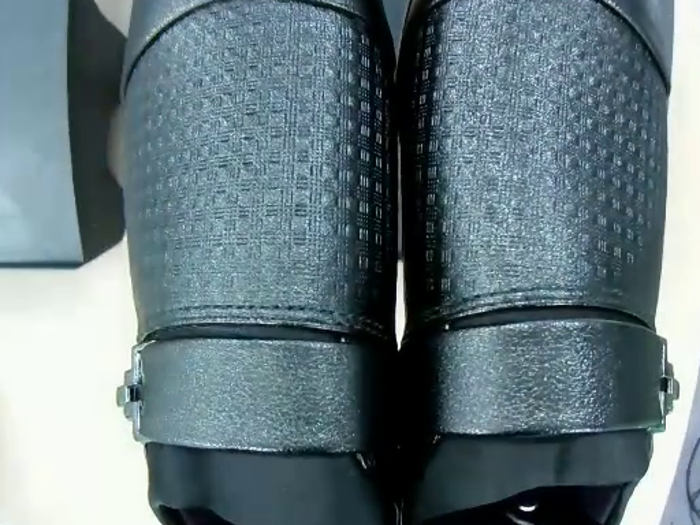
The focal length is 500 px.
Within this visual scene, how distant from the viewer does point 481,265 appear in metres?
0.095

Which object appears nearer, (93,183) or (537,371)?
(537,371)

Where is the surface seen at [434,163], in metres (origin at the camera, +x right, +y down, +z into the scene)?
(0.017, -0.021, 0.102)

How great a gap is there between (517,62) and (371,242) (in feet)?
0.162

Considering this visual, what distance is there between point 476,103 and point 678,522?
175.3 cm

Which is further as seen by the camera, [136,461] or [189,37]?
[136,461]

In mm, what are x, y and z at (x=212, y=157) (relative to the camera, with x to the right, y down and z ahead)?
(-28, -21, 96)

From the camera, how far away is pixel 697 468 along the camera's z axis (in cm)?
118.2

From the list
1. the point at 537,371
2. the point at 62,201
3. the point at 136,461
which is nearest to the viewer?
the point at 537,371

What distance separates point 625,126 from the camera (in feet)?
0.309

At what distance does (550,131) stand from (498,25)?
0.026 m

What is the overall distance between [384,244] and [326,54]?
0.042m

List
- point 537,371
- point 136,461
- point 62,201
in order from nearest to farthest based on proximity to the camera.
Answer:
point 537,371
point 62,201
point 136,461

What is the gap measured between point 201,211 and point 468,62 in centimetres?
6.3

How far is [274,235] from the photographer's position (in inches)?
3.74

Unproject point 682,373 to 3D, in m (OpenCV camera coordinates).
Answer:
(0.290, 0.094, 0.355)

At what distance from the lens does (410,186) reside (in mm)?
107

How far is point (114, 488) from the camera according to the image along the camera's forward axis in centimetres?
39.5

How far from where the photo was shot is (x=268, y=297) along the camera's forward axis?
0.095 metres

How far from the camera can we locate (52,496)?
40.3 centimetres

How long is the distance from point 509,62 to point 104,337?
0.394 m

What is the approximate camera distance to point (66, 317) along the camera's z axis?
38.8 cm

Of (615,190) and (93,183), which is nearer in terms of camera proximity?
(615,190)
